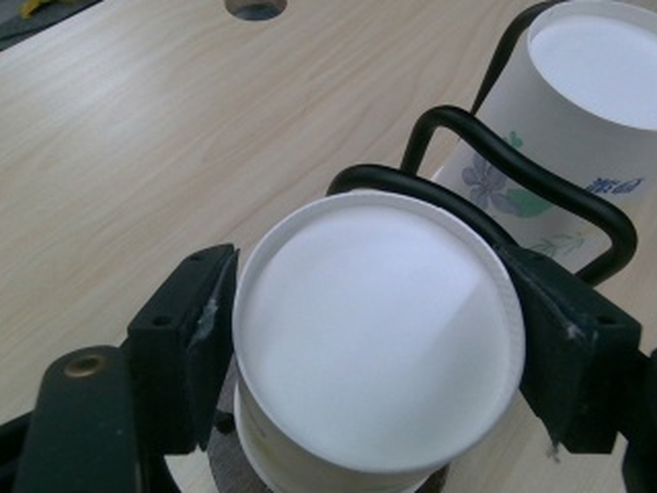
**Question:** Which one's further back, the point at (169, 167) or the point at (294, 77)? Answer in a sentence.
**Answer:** Looking at the point at (169, 167) and the point at (294, 77), the one further back is the point at (294, 77).

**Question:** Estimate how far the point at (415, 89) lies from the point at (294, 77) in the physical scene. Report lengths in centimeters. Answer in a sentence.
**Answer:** The estimated distance from the point at (415, 89) to the point at (294, 77) is 8.6 centimetres.

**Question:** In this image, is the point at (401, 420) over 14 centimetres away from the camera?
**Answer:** no

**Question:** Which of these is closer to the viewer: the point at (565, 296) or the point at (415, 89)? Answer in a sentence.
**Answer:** Out of the point at (565, 296) and the point at (415, 89), closest to the camera is the point at (565, 296).

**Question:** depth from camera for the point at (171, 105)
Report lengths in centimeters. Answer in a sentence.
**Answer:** The camera's distance to the point at (171, 105) comes out to 29.4 centimetres.

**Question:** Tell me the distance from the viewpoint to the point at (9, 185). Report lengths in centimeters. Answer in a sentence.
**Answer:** The depth of the point at (9, 185) is 25.7 centimetres.

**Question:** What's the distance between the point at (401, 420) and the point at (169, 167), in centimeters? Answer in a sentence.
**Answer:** Taking depth into account, the point at (401, 420) and the point at (169, 167) are 23.8 centimetres apart.

